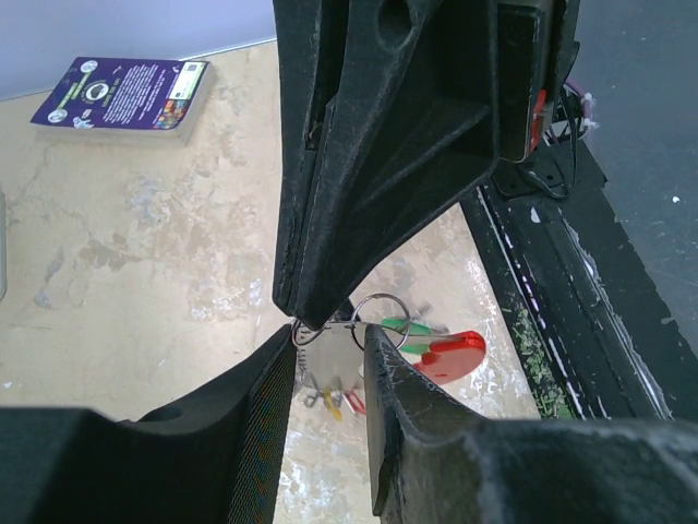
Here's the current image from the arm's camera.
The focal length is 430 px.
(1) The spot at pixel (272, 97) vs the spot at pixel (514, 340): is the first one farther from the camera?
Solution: yes
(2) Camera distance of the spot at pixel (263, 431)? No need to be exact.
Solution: around 85 mm
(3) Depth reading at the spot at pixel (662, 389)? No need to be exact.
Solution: around 350 mm
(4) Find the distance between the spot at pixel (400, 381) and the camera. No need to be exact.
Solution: around 92 mm
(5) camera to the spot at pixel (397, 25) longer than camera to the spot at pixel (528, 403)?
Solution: no
